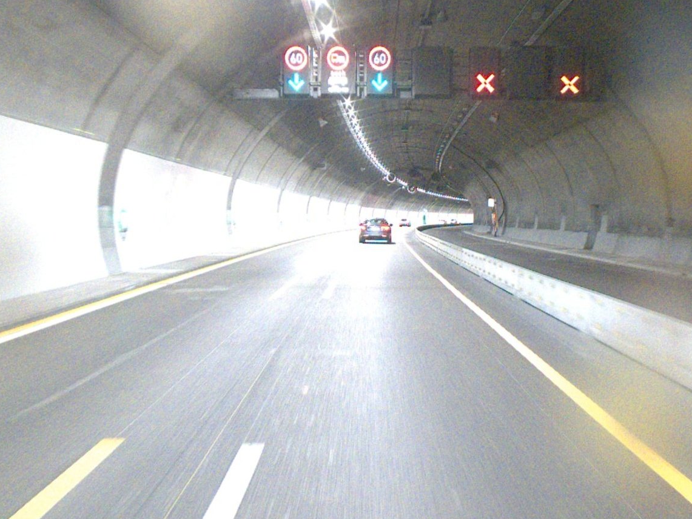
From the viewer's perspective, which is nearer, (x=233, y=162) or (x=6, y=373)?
(x=6, y=373)

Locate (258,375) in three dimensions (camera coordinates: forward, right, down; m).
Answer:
(9.61, -0.84, 1.07)

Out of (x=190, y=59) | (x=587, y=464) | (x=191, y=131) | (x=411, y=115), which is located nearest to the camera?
(x=587, y=464)

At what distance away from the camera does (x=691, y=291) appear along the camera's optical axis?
20.3 metres

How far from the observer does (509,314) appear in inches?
601

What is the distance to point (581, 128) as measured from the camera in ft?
136

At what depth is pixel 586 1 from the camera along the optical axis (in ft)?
88.8

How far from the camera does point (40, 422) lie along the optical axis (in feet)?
24.2

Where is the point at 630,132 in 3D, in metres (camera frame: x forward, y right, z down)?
(35.59, 10.50, -4.46)

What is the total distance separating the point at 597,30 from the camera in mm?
28991

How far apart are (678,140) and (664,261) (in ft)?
12.7

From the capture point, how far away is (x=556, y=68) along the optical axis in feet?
102

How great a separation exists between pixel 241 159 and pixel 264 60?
459 inches

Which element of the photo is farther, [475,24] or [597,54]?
[475,24]

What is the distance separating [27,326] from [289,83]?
19025 mm

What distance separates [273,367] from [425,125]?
65.2 metres

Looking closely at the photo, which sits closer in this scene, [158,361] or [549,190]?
[158,361]

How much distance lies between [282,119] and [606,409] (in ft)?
126

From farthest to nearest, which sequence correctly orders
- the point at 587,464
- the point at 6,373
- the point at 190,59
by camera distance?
the point at 190,59 > the point at 6,373 > the point at 587,464

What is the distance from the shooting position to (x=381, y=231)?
2174 inches

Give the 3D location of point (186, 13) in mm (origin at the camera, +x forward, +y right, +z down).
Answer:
(21693, -3541, -5209)

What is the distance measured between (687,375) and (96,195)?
17.0 meters

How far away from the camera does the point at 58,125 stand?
19329 millimetres
